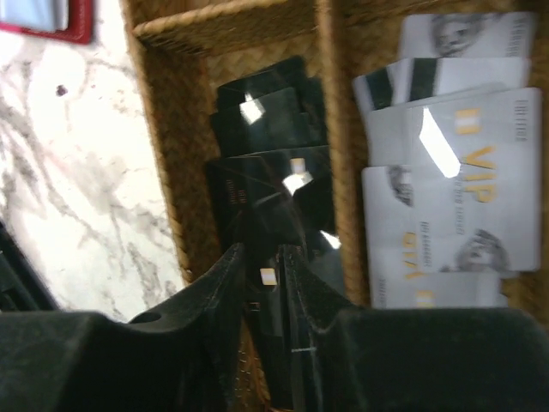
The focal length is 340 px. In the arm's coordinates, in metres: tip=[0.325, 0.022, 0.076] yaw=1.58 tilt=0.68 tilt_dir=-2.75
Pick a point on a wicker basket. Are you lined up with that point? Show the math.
Wicker basket: pixel (191, 46)
Spot straight below the gripper: (291, 223)
Offset right in the picture ~ -0.048 m
Offset up in the picture ~ 0.094 m
Picture right, in the arm's axes = (cos(yaw), sin(yaw)) = (cos(1.58), sin(1.58)) = (-0.009, 1.000)
Picture up, in the arm's axes = (-sin(yaw), cos(yaw)) = (-1.000, -0.009)
Move = offset right * picture right + offset up * picture up = -0.048 * (-0.009, 1.000) + 0.094 * (-1.000, -0.009) = (-0.094, -0.049) m
Target = tip + move = (0.325, 0.022) + (-0.094, -0.049) = (0.231, -0.027) m
Length of the move = sqrt((-0.094)**2 + (-0.049)**2) = 0.106 m
Lined up (within 0.02 m)? 0.106 >= 0.02, so no
